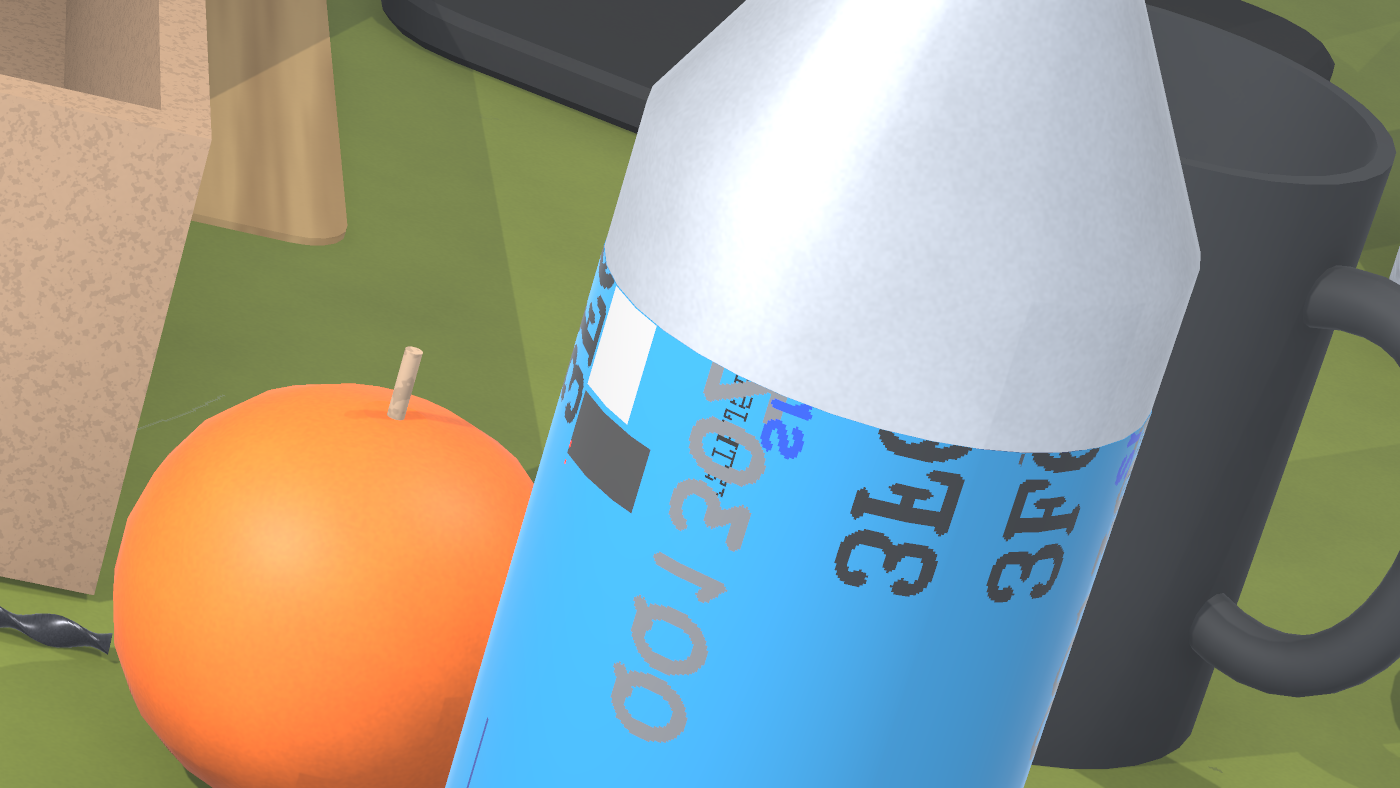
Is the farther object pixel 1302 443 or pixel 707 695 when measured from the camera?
pixel 1302 443

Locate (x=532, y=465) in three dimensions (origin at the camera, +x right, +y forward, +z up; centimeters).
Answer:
(-2.8, 84.4, -1.2)

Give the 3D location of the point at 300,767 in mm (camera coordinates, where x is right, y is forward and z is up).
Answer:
(-54, 680, -51)

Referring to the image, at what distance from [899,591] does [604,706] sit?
0.04 metres

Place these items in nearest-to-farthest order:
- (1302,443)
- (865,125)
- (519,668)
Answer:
(865,125) < (519,668) < (1302,443)

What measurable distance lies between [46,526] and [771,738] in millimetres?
183

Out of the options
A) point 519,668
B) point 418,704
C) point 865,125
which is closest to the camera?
point 865,125

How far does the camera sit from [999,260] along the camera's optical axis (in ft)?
1.89

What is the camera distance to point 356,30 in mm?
1022

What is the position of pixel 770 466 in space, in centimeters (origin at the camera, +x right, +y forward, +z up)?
(0.8, 58.6, -0.8)

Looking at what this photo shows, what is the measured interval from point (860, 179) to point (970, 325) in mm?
21

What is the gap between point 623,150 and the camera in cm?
100.1

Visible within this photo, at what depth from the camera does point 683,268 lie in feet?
1.93

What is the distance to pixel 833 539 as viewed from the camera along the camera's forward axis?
588 millimetres

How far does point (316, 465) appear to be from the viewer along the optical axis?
68.1 centimetres

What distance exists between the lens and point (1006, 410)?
58.4 centimetres

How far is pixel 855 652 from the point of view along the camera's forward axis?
23.36 inches

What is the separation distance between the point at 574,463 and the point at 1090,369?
0.07 metres

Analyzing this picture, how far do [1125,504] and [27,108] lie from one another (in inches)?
7.12

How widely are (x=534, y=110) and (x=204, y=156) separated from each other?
0.943 ft

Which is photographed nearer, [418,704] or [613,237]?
[613,237]

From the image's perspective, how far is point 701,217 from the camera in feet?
1.92
